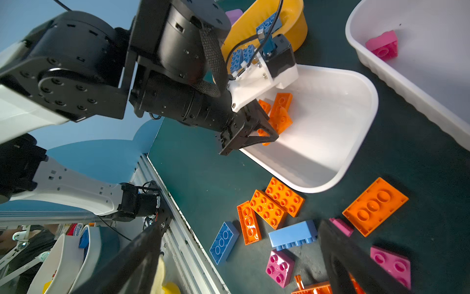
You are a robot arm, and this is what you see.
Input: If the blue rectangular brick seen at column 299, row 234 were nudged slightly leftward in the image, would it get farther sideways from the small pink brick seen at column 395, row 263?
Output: yes
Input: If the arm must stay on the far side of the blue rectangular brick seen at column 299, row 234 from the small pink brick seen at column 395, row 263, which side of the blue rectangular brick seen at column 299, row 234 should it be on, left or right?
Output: left
